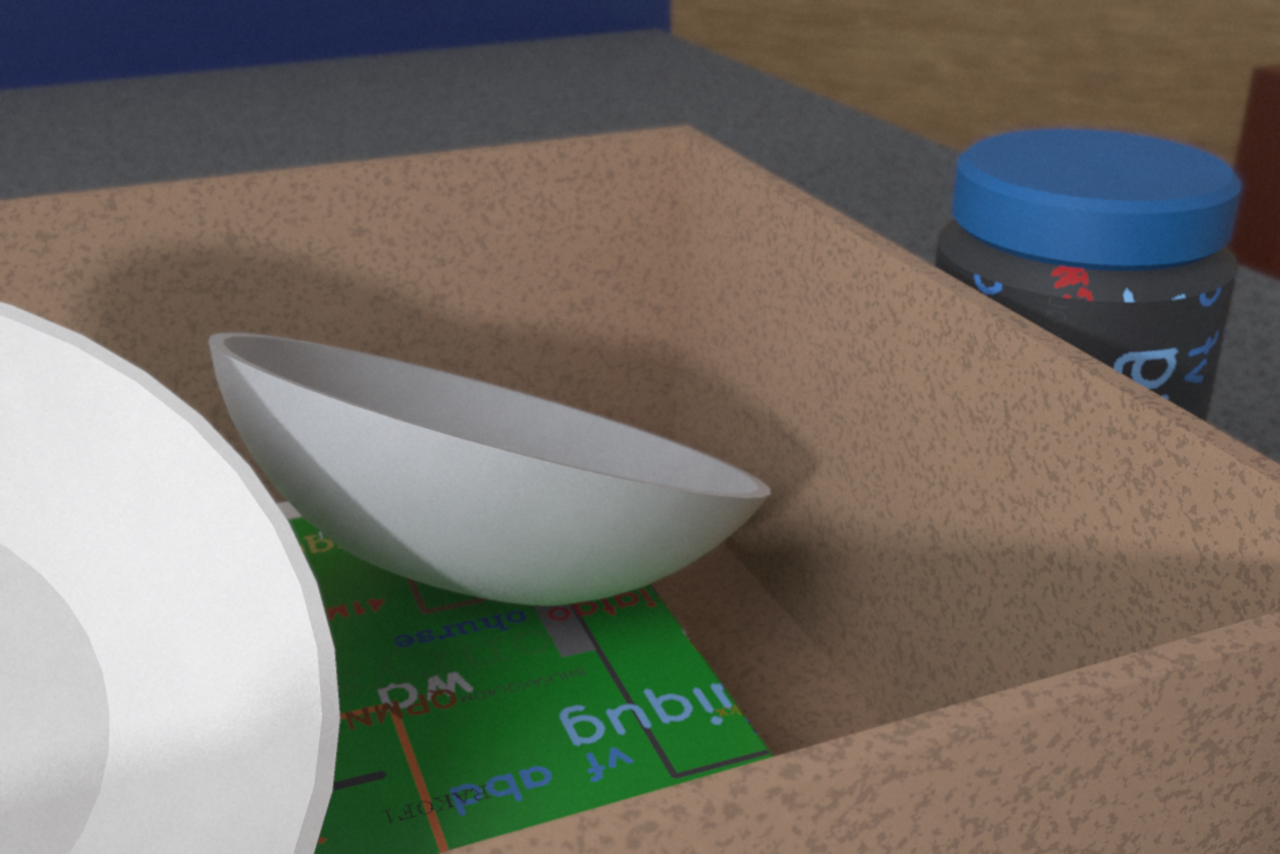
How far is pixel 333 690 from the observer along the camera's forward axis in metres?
0.231

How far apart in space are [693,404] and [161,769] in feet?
0.745

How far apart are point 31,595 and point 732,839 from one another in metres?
0.143

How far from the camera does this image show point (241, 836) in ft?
0.707

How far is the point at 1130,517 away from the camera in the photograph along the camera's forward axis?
0.808 feet

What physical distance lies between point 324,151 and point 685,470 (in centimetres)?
52.8

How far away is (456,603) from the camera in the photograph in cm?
32.9

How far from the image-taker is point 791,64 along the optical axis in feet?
11.259

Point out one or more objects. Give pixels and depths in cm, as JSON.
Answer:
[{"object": "bowl", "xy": [469, 486], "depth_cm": 25.9}]

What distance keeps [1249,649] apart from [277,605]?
0.153 m

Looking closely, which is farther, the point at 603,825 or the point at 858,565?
the point at 858,565

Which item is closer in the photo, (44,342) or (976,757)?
(976,757)

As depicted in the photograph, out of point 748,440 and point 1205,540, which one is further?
point 748,440

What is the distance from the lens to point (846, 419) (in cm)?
33.6

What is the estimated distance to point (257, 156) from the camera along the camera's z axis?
805mm

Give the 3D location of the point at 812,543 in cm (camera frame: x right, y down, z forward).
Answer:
(4.5, 3.1, 36.5)

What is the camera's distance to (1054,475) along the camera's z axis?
26.5cm

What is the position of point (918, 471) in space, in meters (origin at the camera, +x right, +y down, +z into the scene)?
(0.062, 0.010, 0.310)
